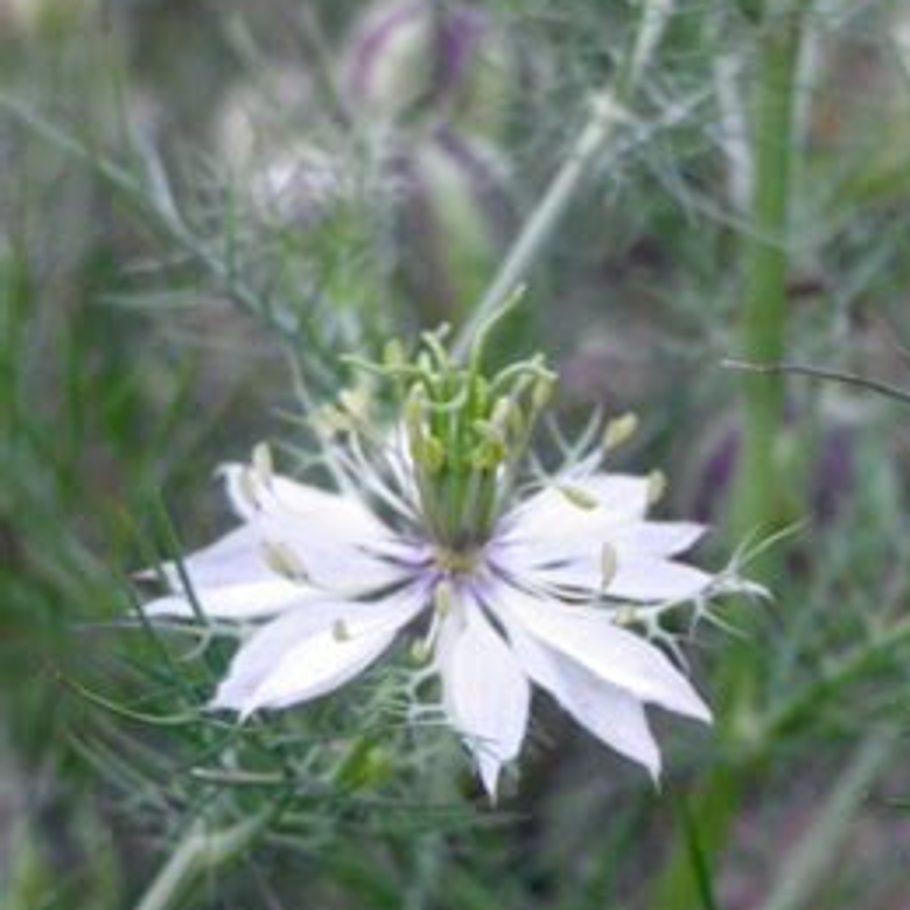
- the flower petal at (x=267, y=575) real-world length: 1.6 cm
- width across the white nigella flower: 3.4 cm
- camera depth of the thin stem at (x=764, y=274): 28.1 cm
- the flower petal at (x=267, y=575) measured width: 0.6 cm
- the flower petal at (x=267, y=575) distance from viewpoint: 22.5 cm
